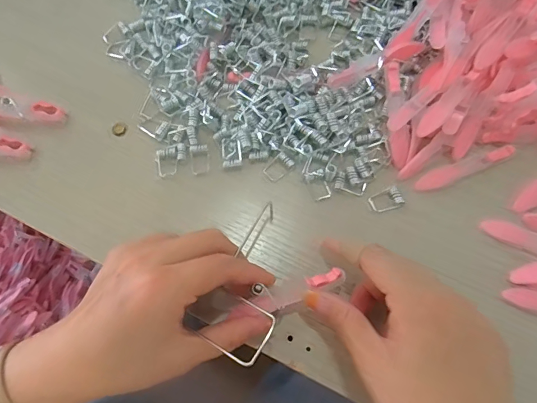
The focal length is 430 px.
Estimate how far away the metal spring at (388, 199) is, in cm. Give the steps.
Edge pixels: (370, 209), (401, 193)
Real size ≈ 2.5 cm
Size in the image = √((401 - 370)² + (209 - 193)²) = 35 px
Distance from the camera = focal length × real size / size in the image = 430 × 2.5 / 35 = 30.7 cm
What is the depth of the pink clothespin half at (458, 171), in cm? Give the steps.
Edge pixels: (414, 186), (515, 151)
Real size ≈ 7.8 cm
Size in the image = √((515 - 414)² + (186 - 151)²) = 107 px
Distance from the camera = focal length × real size / size in the image = 430 × 7.8 / 107 = 31.3 cm
